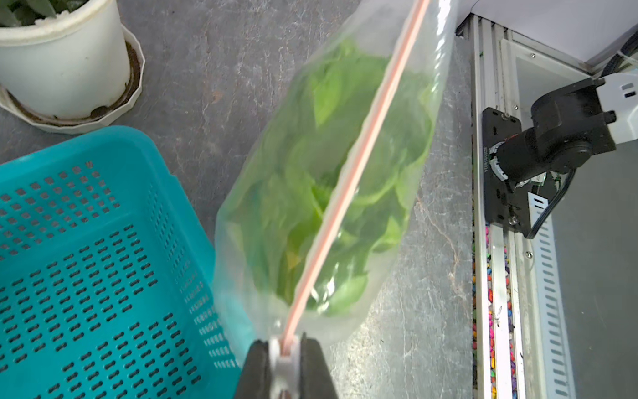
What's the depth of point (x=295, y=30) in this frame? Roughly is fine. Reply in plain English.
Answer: Roughly 19 inches from the viewpoint.
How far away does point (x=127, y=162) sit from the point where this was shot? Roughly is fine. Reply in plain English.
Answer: The depth is 10 inches.
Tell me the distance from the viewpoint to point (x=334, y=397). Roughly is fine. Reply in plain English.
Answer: Around 3 inches.
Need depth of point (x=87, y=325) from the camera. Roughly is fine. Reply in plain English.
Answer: I'd estimate 11 inches.
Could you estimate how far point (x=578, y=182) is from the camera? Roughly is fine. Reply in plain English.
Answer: The camera is 23 inches from point (x=578, y=182).
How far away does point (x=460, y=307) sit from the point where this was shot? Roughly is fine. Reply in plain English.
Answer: Around 17 inches.
